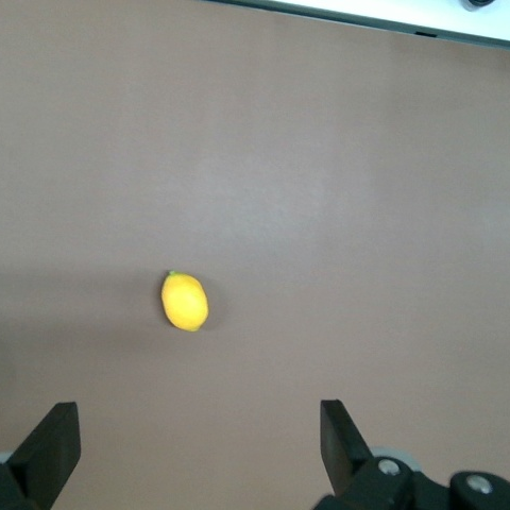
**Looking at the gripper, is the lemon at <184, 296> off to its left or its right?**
left

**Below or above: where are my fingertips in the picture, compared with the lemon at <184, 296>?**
below

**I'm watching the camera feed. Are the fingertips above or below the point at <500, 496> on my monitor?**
above

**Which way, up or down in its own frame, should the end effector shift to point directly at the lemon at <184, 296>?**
down

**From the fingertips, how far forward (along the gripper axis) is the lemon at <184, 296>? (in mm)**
around 402 millimeters

